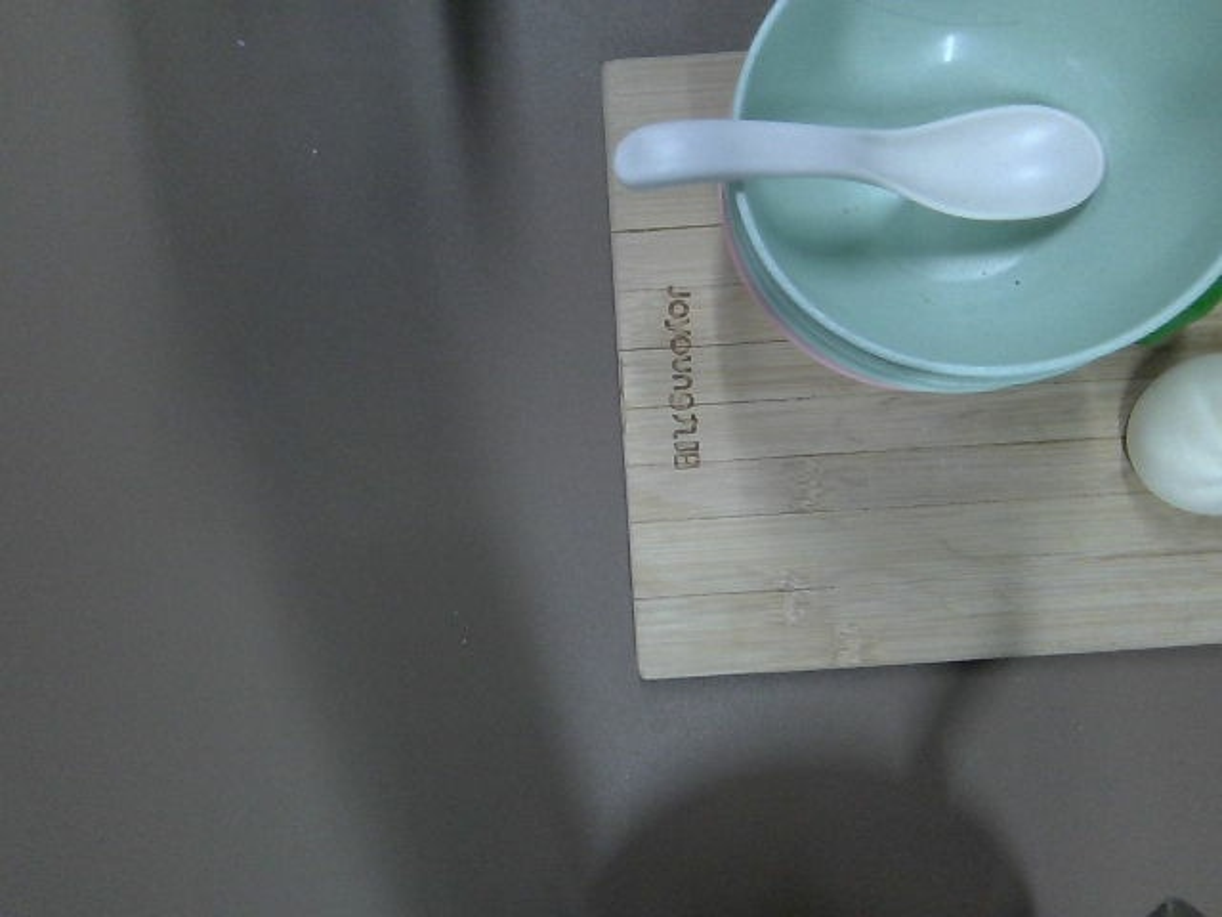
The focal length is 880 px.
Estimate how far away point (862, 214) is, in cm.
28.5
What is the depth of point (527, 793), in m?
0.37
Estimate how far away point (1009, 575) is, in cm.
35.0
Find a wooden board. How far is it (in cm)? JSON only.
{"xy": [850, 524], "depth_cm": 34.8}
